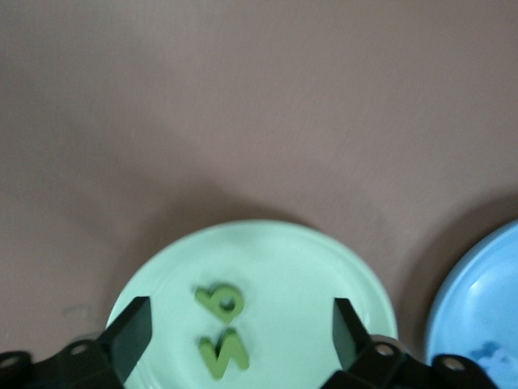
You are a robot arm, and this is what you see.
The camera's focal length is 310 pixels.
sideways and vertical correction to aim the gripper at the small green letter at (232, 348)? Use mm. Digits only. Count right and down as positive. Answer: (-10, +51)
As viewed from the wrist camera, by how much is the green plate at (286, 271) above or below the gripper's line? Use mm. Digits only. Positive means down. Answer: -5
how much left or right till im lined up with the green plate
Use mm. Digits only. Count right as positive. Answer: +28
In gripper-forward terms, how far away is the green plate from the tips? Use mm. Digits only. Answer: 60
